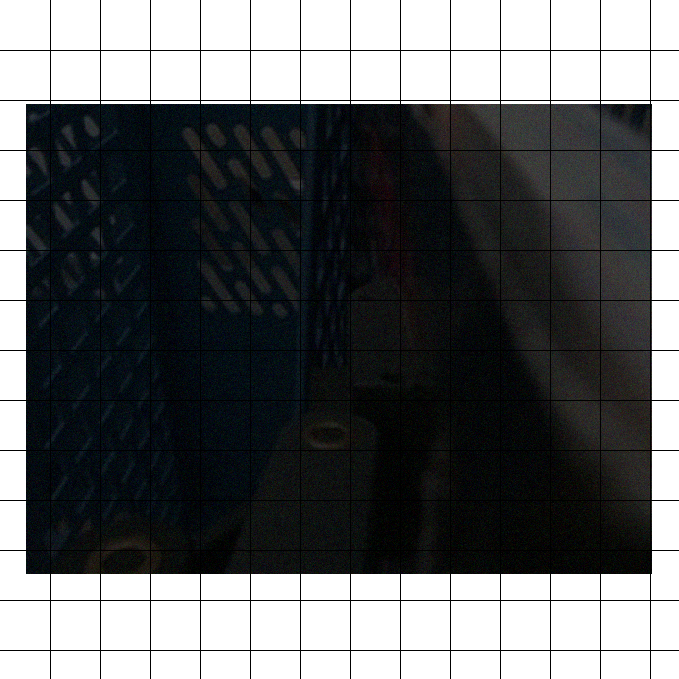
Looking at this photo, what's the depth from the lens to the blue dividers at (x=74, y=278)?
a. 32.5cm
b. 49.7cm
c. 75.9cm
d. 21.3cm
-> d.
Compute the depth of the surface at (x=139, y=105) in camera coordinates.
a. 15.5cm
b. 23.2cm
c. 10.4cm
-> b.
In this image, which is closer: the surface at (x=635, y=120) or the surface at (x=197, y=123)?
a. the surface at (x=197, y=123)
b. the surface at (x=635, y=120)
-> b.
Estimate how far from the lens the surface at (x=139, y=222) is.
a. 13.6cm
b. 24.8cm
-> b.
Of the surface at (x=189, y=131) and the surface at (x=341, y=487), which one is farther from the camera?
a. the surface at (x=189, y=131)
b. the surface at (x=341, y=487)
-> a.
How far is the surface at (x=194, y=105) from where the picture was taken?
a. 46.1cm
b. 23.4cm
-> b.
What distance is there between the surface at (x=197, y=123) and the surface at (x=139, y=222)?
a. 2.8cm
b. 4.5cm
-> b.
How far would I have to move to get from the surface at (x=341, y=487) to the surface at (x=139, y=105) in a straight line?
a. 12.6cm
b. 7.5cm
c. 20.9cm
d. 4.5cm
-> c.
